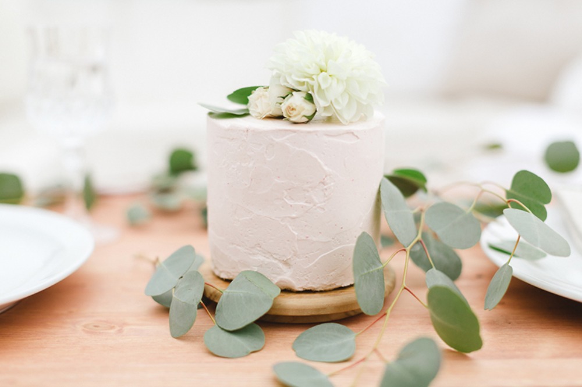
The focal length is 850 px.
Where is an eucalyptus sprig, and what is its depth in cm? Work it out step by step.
Pixel: (230, 307)
Edge pixels: (154, 273), (263, 333)
Size in the image = √((263 - 154)² + (333 - 273)²) = 124 px
Real size ≈ 9.8 cm
Distance from the camera = focal length × real size / size in the image = 850 × 9.8 / 124 = 67.2 cm
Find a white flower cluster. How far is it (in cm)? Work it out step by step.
Pixel: (320, 80)
Edge pixels: (249, 97), (380, 74)
Size in the image = √((380 - 249)² + (97 - 74)²) = 133 px
Real size ≈ 10.6 cm
Distance from the camera = focal length × real size / size in the image = 850 × 10.6 / 133 = 67.7 cm
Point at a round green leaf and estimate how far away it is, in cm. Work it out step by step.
Pixel: (368, 275)
Edge pixels: (364, 232), (372, 315)
Size in the image = √((372 - 364)² + (315 - 232)²) = 83 px
Real size ≈ 6.4 cm
Distance from the camera = focal length × real size / size in the image = 850 × 6.4 / 83 = 65.5 cm
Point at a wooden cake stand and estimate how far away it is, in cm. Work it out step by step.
Pixel: (302, 300)
Edge pixels: (204, 293), (386, 295)
Size in the image = √((386 - 204)² + (295 - 293)²) = 182 px
Real size ≈ 14.6 cm
Distance from the camera = focal length × real size / size in the image = 850 × 14.6 / 182 = 68.2 cm
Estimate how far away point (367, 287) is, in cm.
65.3
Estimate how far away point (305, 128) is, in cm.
66.3
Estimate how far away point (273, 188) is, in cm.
67.4
